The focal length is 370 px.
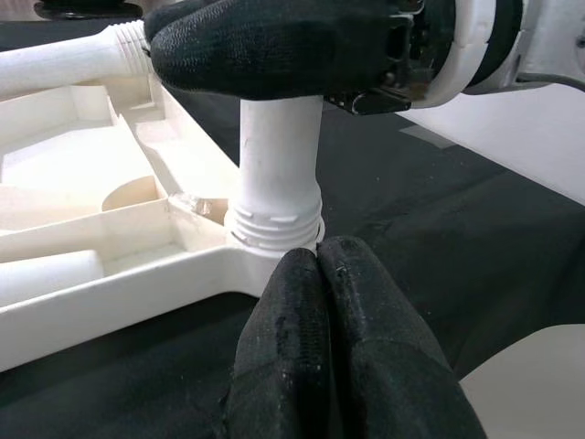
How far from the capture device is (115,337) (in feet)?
0.633

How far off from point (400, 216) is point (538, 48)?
0.191 m

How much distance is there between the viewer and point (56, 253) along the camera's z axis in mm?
197

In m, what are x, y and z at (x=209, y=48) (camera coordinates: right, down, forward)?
(-0.022, -0.043, 0.092)

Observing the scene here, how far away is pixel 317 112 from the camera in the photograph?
16.6cm

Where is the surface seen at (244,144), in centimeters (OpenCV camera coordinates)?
(-2.5, -3.6, 17.5)

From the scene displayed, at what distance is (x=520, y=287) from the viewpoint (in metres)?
0.276

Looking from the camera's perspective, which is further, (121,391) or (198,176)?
(198,176)

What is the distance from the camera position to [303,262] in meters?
0.084

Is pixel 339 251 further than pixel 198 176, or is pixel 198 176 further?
pixel 198 176

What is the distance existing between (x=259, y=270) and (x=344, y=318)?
137mm

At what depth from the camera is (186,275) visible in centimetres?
19.1

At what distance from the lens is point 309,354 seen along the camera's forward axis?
0.197ft

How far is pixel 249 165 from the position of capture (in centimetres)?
17.7

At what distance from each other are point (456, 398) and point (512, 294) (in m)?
0.256

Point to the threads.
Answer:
(271, 223)

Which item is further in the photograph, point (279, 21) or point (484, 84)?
point (484, 84)

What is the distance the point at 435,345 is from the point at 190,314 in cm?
17.2
